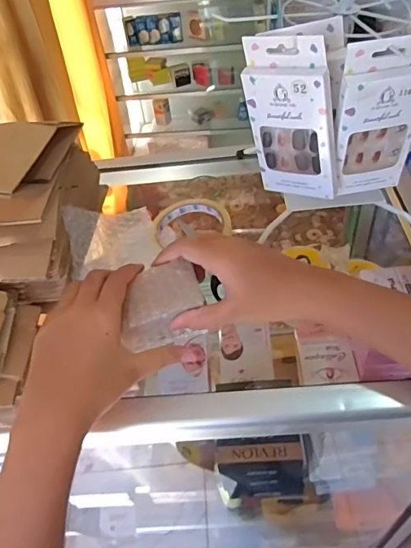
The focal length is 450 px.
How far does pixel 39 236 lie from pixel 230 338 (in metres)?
0.318

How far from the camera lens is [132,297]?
40.5cm

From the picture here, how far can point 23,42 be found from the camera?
42.61 inches

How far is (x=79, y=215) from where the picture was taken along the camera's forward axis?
49.8 centimetres

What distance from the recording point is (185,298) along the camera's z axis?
40.4 centimetres

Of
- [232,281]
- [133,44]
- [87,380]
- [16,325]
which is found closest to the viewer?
[87,380]

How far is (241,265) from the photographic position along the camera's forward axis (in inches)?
15.44

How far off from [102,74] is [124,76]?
0.426 metres

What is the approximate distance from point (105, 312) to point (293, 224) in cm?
164.9

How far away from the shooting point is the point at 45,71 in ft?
3.914

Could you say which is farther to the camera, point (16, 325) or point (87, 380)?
point (16, 325)

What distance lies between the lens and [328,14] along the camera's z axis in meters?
0.377

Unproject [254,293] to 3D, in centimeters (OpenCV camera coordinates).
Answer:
(4.2, 1.6, 38.7)

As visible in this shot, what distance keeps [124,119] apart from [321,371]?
1792 mm

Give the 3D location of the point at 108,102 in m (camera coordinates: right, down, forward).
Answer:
(-0.373, -0.664, 1.703)

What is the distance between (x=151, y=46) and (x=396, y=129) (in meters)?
1.648

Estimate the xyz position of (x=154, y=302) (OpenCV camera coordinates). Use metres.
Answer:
(-0.045, 0.024, 0.403)

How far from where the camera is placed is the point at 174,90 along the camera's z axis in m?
1.882

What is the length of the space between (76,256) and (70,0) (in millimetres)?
1218

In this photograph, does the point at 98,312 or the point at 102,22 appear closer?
the point at 98,312

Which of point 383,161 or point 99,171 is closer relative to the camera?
point 383,161

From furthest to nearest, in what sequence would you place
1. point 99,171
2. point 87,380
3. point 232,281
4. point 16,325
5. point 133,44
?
point 133,44
point 99,171
point 16,325
point 232,281
point 87,380

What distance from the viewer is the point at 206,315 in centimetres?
39.7
